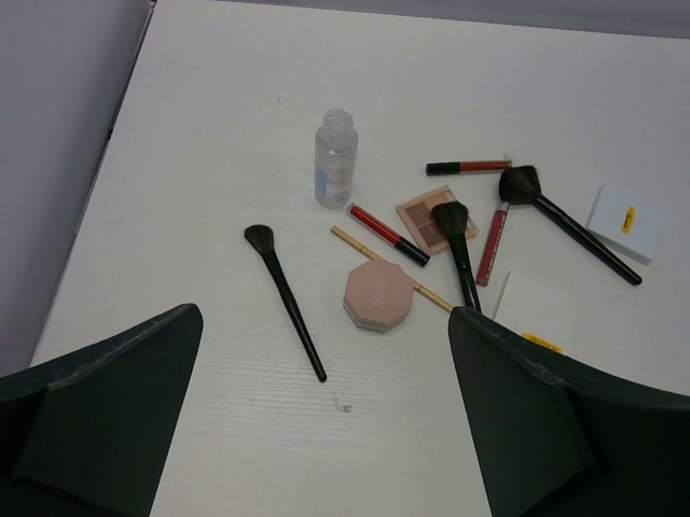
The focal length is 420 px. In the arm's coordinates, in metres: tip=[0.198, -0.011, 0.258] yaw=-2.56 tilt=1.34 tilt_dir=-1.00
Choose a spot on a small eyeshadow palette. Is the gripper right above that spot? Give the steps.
Small eyeshadow palette: pixel (426, 213)
Spot straight below the gripper: (318, 408)
Gap right in the picture ≈ 0.112 m
Gap up in the picture ≈ 0.204 m
Picture right, in the arm's axes = (cos(yaw), sin(yaw)) = (cos(-2.56), sin(-2.56)) = (-0.836, -0.549)
Picture up, in the arm's axes = (-sin(yaw), cos(yaw)) = (0.549, -0.836)
Move = gap right · picture right + gap up · picture up = 0.112 · (-0.836, -0.549) + 0.204 · (0.549, -0.836) = (0.018, -0.232) m
Target = tip + move = (0.198, -0.011) + (0.018, -0.232) = (0.216, -0.243) m
Distance to move = √(0.018² + (-0.232)²) = 0.233 m
Lined up (within 0.02 m)? 0.233 ≥ 0.02, so no
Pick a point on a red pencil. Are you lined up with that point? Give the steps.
Red pencil: pixel (388, 233)
Spot straight below the gripper: (318, 408)
Gap right in the picture ≈ 0.069 m
Gap up in the picture ≈ 0.176 m
Picture right, in the arm's axes = (cos(yaw), sin(yaw)) = (cos(-2.56), sin(-2.56)) = (-0.836, -0.549)
Picture up, in the arm's axes = (-sin(yaw), cos(yaw)) = (0.549, -0.836)
Move = gap right · picture right + gap up · picture up = 0.069 · (-0.836, -0.549) + 0.176 · (0.549, -0.836) = (0.039, -0.185) m
Target = tip + move = (0.198, -0.011) + (0.039, -0.185) = (0.237, -0.196) m
Distance to move = √(0.039² + (-0.185)²) = 0.189 m
Lined up (within 0.02 m)? 0.189 ≥ 0.02, so no
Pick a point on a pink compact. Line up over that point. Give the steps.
Pink compact: pixel (377, 296)
Spot straight below the gripper: (318, 408)
Gap right in the picture ≈ 0.053 m
Gap up in the picture ≈ 0.097 m
Picture right, in the arm's axes = (cos(yaw), sin(yaw)) = (cos(-2.56), sin(-2.56)) = (-0.836, -0.549)
Picture up, in the arm's axes = (-sin(yaw), cos(yaw)) = (0.549, -0.836)
Move = gap right · picture right + gap up · picture up = 0.053 · (-0.836, -0.549) + 0.097 · (0.549, -0.836) = (0.009, -0.110) m
Target = tip + move = (0.198, -0.011) + (0.009, -0.110) = (0.207, -0.121) m
Distance to move = √(0.009² + (-0.110)²) = 0.110 m
Already lined up (within 0.02 m)? 0.110 ≥ 0.02, so no
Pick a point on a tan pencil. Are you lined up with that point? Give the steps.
Tan pencil: pixel (360, 247)
Spot straight below the gripper: (318, 408)
Gap right in the picture ≈ 0.040 m
Gap up in the picture ≈ 0.161 m
Picture right, in the arm's axes = (cos(yaw), sin(yaw)) = (cos(-2.56), sin(-2.56)) = (-0.836, -0.549)
Picture up, in the arm's axes = (-sin(yaw), cos(yaw)) = (0.549, -0.836)
Move = gap right · picture right + gap up · picture up = 0.040 · (-0.836, -0.549) + 0.161 · (0.549, -0.836) = (0.055, -0.157) m
Target = tip + move = (0.198, -0.011) + (0.055, -0.157) = (0.253, -0.168) m
Distance to move = √(0.055² + (-0.157)²) = 0.166 m
Lined up (within 0.02 m)? 0.166 ≥ 0.02, so no
